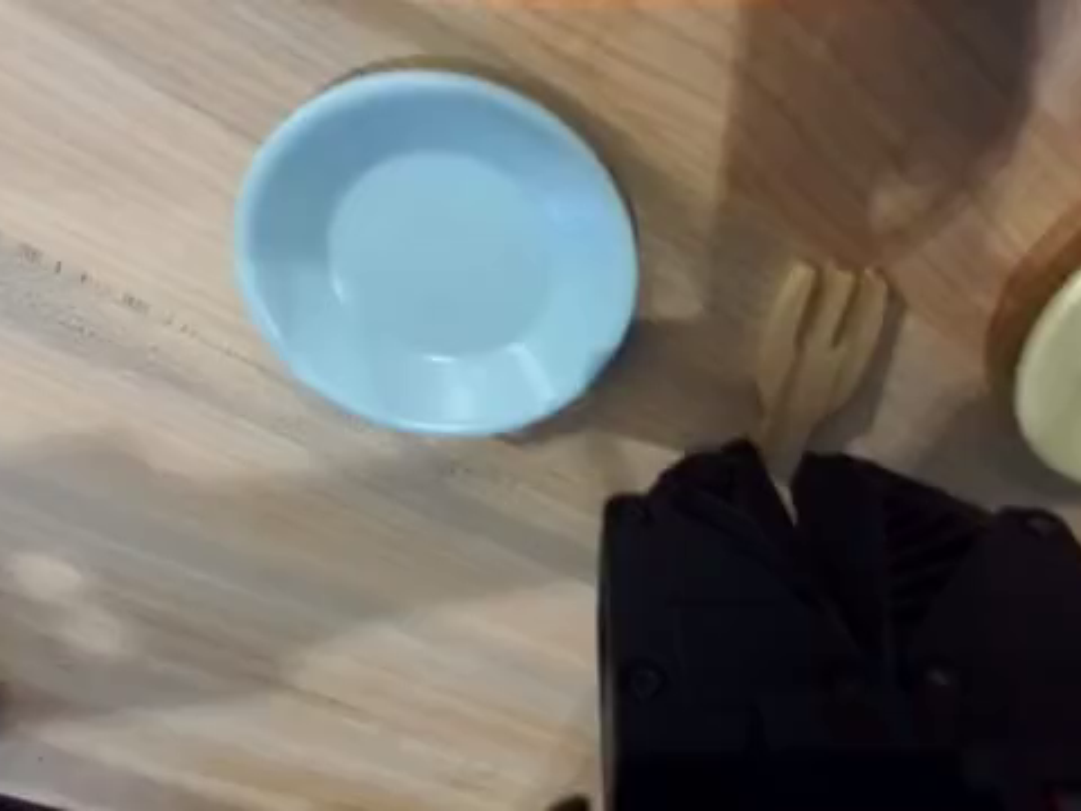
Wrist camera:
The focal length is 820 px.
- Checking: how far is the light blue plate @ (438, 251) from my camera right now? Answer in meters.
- Maybe 0.169 meters.
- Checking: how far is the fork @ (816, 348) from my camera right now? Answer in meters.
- Maybe 0.187 meters.
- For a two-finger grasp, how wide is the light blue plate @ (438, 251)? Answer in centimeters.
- Somewhere near 7.8 centimeters.
